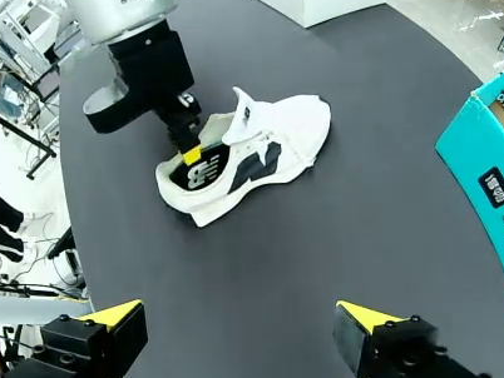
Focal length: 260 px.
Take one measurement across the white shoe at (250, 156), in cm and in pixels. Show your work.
Actual size ≈ 13.9 cm
Endpoints: (210, 118), (277, 183)
Apparent size = sqrt((277 - 210)^2 + (183 - 118)^2) = 93 px
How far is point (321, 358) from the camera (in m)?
0.323
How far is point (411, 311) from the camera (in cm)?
31.0
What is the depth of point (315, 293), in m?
0.352
